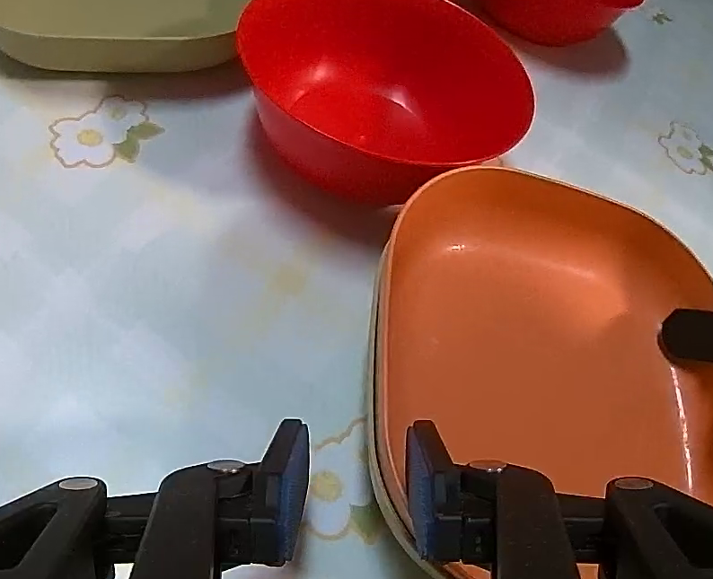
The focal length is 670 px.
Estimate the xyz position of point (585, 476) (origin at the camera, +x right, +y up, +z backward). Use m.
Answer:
(0.068, -0.056, -0.184)

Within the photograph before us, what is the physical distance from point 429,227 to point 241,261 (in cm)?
6.5

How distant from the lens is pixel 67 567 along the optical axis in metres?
0.071

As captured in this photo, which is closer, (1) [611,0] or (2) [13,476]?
(2) [13,476]

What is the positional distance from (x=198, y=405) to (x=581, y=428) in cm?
11.6

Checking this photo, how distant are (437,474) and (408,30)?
212mm

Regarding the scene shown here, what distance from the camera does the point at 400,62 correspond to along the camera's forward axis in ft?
0.892

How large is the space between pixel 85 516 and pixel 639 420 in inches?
6.90

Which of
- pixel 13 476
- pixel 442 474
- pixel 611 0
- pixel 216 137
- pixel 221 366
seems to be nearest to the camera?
pixel 442 474

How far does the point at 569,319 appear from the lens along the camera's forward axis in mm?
217

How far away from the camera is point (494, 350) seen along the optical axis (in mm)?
203

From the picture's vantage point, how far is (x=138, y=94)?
25.4 cm

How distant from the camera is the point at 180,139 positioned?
0.248 metres

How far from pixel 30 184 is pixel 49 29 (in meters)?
0.088

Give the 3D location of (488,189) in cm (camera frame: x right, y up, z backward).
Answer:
(4.4, 3.3, -21.7)

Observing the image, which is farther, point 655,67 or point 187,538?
point 655,67

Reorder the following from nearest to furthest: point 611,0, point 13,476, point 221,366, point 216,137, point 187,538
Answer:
point 187,538, point 13,476, point 221,366, point 216,137, point 611,0

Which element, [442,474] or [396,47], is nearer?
[442,474]

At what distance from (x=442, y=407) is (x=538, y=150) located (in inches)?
6.27

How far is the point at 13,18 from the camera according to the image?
0.827ft

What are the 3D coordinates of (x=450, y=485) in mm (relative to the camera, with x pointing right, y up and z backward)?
(15, -32, -106)

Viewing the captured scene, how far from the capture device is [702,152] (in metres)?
0.341

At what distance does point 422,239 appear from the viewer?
21.2 centimetres
